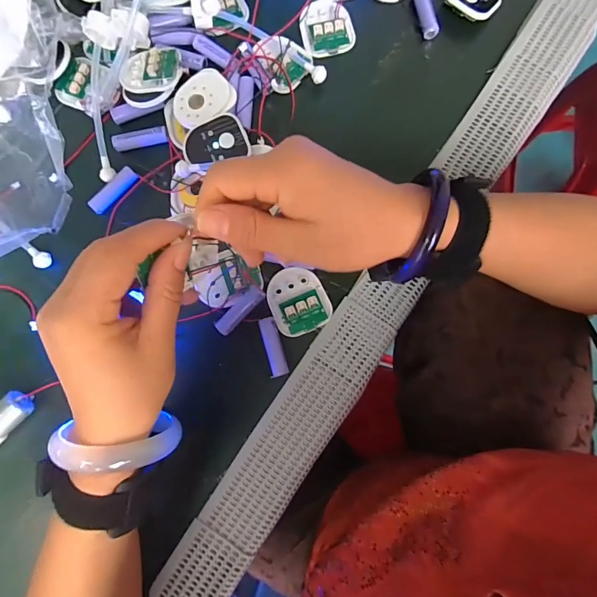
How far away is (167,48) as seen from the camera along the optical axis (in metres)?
0.367

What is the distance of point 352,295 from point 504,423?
182 mm

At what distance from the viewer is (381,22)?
1.273 ft

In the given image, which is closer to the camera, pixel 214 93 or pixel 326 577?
pixel 326 577

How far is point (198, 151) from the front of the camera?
1.169 feet

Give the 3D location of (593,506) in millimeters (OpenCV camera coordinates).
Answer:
(169, 119, 225)

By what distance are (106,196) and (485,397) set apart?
0.390m

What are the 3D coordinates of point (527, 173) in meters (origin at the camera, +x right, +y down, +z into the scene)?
(0.662, -0.360, 1.147)

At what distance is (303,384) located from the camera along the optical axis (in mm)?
334

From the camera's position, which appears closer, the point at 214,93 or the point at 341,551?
the point at 341,551

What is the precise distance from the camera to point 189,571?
1.020 feet

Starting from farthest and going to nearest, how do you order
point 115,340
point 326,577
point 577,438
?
point 577,438 > point 326,577 > point 115,340

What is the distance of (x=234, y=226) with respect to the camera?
20.7 cm

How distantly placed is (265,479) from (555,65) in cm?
45.8

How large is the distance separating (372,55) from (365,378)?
308 millimetres

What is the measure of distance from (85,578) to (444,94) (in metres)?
0.470

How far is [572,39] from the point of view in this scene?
377 millimetres

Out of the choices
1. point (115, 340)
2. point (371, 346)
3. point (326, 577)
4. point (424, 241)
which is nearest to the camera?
point (115, 340)

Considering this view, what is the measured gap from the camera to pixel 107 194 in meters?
0.362

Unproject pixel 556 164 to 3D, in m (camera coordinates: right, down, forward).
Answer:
(0.674, -0.351, 1.040)

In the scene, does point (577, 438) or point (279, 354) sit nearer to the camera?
point (279, 354)

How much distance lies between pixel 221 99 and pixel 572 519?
0.409 metres

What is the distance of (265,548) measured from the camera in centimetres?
45.7
